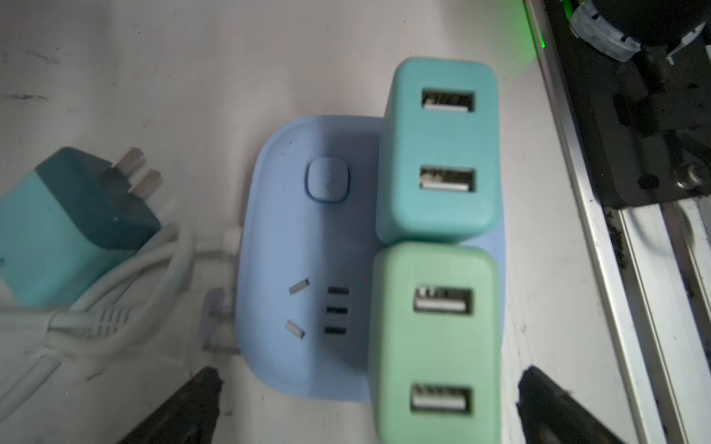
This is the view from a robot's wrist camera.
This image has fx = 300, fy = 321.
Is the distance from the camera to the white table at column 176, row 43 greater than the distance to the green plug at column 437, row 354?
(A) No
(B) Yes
(B) Yes
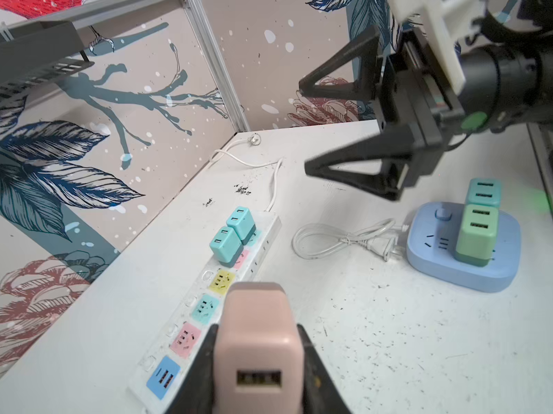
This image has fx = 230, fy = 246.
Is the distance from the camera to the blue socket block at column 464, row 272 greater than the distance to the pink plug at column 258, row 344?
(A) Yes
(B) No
(A) Yes
